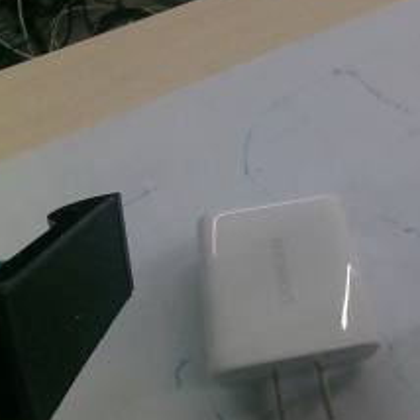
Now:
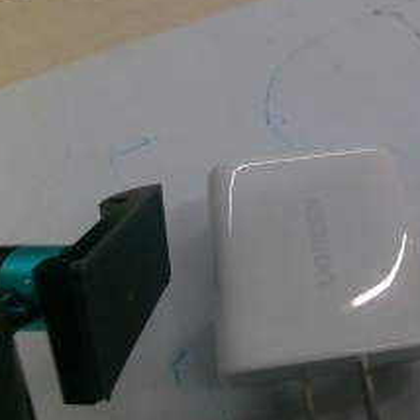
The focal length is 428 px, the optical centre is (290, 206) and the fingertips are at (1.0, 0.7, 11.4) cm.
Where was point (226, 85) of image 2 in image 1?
[211, 141]
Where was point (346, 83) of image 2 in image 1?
[310, 134]
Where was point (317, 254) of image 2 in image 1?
[280, 281]
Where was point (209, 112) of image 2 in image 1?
[197, 165]
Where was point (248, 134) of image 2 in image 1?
[230, 182]
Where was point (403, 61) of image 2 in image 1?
[357, 113]
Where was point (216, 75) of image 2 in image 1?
[203, 133]
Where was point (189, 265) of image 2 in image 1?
[184, 293]
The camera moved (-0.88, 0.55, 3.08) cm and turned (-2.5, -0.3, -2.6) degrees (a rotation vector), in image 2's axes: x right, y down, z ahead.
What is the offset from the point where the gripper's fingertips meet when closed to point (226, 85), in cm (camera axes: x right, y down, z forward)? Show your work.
Match in image 1: (211, 141)
Lens distortion: small
Without the rotation = (211, 141) rotated by (2.5, 0.3, 2.6) degrees = (216, 118)
Disparity in y = 118 - 85 = 33 px
Pixels from centre = 118 - 206 = -88 px
Depth = (focal length × move down - pixels from centre × move ahead) / disparity = (428 × 0.55 - (-88) × 3.08) / 33 = (235.4 - (-271.04)) / 33 = 506.44 / 33 = 15.3 cm
Right of the camera = (x - centre x) × depth / focal length = (226 - 290) × 15.3 / 428 = -2.3 cm
Down from the camera = (y - centre y) × depth / focal length = (85 - 206) × 15.3 / 428 = -4.3 cm
Offset = (right, down, depth) - fingertips = (-2.3, -4.3, 15.3) - (1.0, 0.7, 11.4) = (-3.3, -5.0, 3.9) cm
Between the fingers? no
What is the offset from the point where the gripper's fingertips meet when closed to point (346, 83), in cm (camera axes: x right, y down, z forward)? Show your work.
Match in image 1: (310, 134)
Lens distortion: small
Without the rotation = (310, 134) rotated by (2.5, 0.3, 2.6) degrees = (316, 116)
Disparity in y = 116 - 83 = 33 px
Pixels from centre = 116 - 206 = -90 px
Depth = (focal length × move down - pixels from centre × move ahead) / disparity = (428 × 0.55 - (-90) × 3.08) / 33 = (235.4 - (-277.2)) / 33 = 512.6 / 33 = 15.5 cm
Right of the camera = (x - centre x) × depth / focal length = (346 - 290) × 15.5 / 428 = 2.0 cm
Down from the camera = (y - centre y) × depth / focal length = (83 - 206) × 15.5 / 428 = -4.5 cm
Offset = (right, down, depth) - fingertips = (2.0, -4.5, 15.5) - (1.0, 0.7, 11.4) = (1.0, -5.2, 4.1) cm
Between the fingers? no
